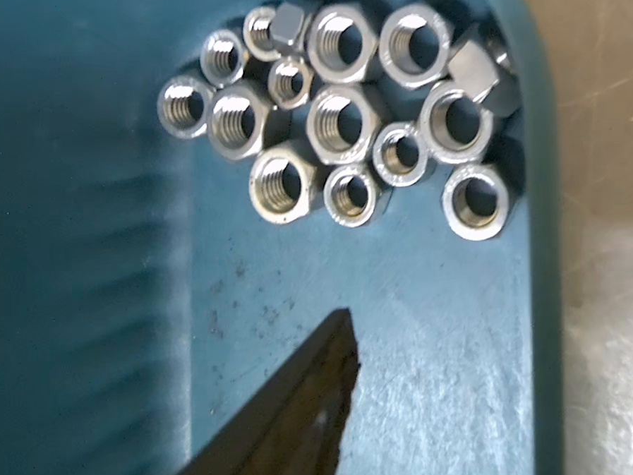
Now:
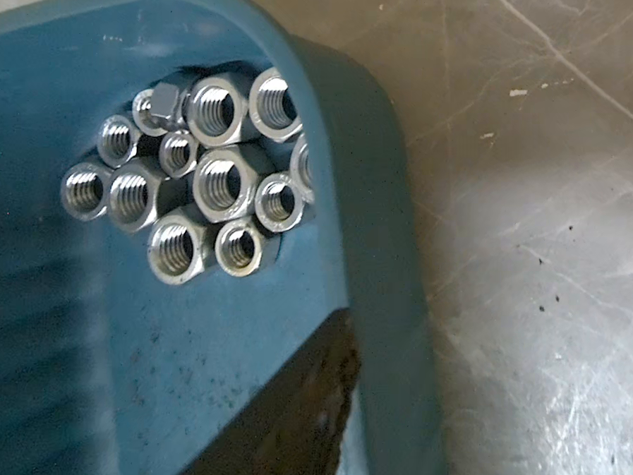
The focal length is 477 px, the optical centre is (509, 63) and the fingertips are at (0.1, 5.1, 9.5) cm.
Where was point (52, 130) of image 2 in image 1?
[155, 36]
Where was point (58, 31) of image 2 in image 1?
out of view
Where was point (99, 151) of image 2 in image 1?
[202, 66]
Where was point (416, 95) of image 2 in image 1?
[561, 61]
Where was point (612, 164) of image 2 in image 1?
out of view
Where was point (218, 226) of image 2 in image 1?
[329, 168]
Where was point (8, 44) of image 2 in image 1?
out of view
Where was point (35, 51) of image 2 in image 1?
out of view
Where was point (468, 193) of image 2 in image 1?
[607, 178]
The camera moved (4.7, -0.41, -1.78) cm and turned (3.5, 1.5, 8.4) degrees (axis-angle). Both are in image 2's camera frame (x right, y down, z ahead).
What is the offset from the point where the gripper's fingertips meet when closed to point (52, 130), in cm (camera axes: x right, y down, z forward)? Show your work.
Same point in image 1: (155, 36)
Lens distortion: small
With the camera's turn undone = (155, 36) rotated by (-3.5, -1.5, -8.4) degrees = (137, 119)
Disparity in x = 137 - 52 = 85 px
Pixels from centre = 137 - 509 = -372 px
Depth = (focal length · move right - pixels from centre · move ahead) / disparity = (477 · 4.7 - (-372) · (-1.78)) / 85 = (2241.9 - 662.16) / 85 = 1579.74 / 85 = 18.6 cm
Right of the camera ≈ -17.9 cm
Down from the camera ≈ 2.4 cm
Offset = (right, down, depth) - fingertips = (-17.9, 2.4, 18.6) - (0.1, 5.1, 9.5) = (-18.0, -2.7, 9.1) cm
Between the fingers? no
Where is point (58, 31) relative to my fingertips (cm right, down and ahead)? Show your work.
Same point in image 1: out of view, so can't triangulate
Estimated depth ≈ 13.4 cm
Right of the camera = (x - centre x) · depth / focal length = (58 - 509) · 13.4 / 477 = -12.7 cm
Down from the camera = (y - centre y) · depth / focal length = (31 - 63) · 13.4 / 477 = -0.9 cm
Offset = (right, down, depth) - fingertips = (-12.7, -0.9, 13.4) - (0.1, 5.1, 9.5) = (-12.8, -6.0, 3.9) cm
Between the fingers? no
